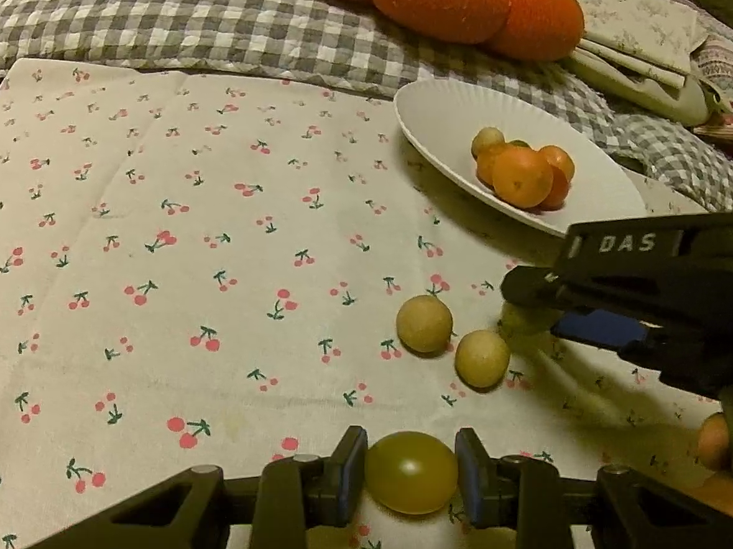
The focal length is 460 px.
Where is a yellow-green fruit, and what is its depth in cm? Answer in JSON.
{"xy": [412, 474], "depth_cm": 14.6}
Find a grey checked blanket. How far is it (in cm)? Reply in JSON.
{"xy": [212, 5], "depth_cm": 31.4}
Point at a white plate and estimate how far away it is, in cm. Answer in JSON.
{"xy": [440, 115], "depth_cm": 34.8}
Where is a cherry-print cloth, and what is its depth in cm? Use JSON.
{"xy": [167, 272], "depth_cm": 20.4}
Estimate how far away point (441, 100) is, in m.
0.355
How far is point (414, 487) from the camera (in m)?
0.145
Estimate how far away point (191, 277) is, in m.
0.207
